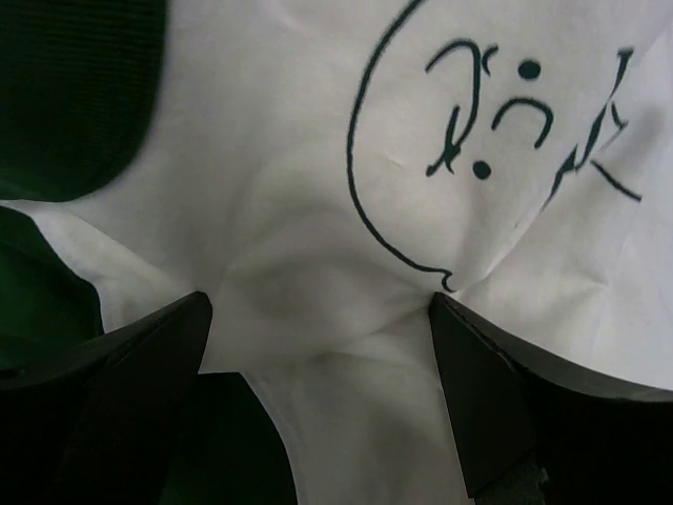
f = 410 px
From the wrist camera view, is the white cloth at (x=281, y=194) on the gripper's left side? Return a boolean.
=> True
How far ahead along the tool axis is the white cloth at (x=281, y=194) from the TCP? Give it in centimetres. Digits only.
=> 1.1
